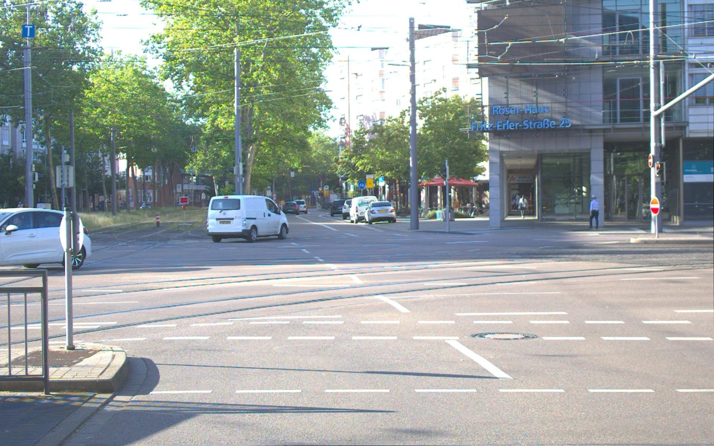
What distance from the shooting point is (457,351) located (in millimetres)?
13125

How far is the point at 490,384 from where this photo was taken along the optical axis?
10742 millimetres

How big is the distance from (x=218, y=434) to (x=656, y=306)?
10.9m

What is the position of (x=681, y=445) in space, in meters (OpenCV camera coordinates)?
(2.08, 1.43, 8.09)

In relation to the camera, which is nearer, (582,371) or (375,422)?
(375,422)

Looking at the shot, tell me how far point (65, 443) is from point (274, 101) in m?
71.2

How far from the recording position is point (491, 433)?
845cm

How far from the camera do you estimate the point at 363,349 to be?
43.4ft

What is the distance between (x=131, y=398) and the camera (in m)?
10.1

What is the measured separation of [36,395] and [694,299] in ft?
39.4

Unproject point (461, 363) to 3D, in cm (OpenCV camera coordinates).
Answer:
(102, 138, 1221)

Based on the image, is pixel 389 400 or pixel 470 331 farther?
pixel 470 331

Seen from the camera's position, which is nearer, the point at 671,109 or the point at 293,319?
the point at 293,319

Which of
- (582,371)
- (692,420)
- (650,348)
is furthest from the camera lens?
(650,348)

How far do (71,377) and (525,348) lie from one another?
5101 millimetres

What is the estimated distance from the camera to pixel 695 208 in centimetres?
6242

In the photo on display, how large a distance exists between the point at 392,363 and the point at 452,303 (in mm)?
6898

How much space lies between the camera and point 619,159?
67.6 metres

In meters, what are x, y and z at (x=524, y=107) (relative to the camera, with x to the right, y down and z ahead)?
(8.38, -5.43, 62.81)

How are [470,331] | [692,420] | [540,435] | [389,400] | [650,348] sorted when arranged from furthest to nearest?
[470,331] > [650,348] > [389,400] > [692,420] > [540,435]

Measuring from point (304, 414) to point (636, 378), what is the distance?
3413 millimetres

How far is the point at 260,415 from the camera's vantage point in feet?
30.2

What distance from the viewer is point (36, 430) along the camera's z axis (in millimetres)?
8552
